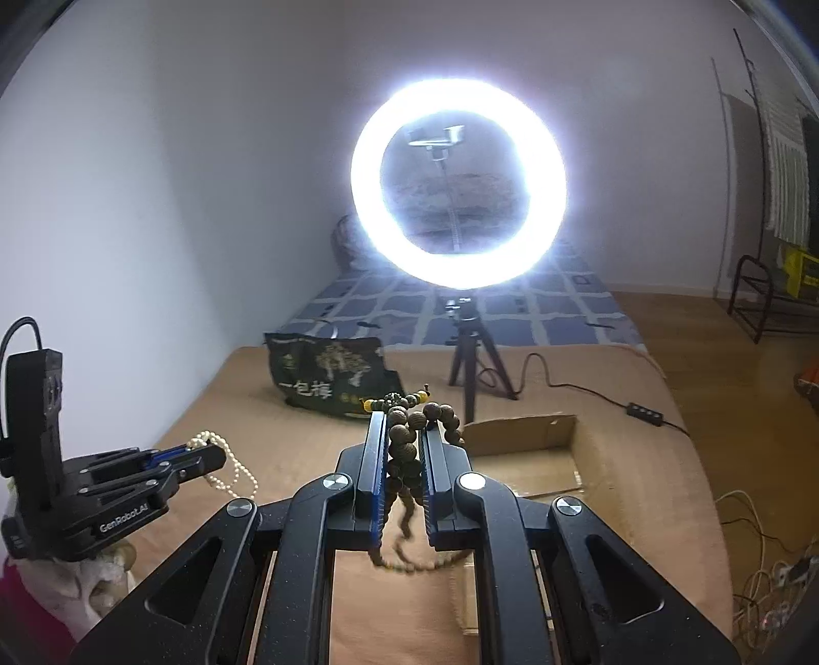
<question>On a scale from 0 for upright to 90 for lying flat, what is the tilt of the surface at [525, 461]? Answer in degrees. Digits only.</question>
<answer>89</answer>
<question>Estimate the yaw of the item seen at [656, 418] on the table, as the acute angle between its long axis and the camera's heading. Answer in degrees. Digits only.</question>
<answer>42</answer>
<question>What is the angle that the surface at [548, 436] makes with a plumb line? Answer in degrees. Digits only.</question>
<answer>6</answer>
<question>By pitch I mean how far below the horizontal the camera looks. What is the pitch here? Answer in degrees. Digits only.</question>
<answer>28</answer>
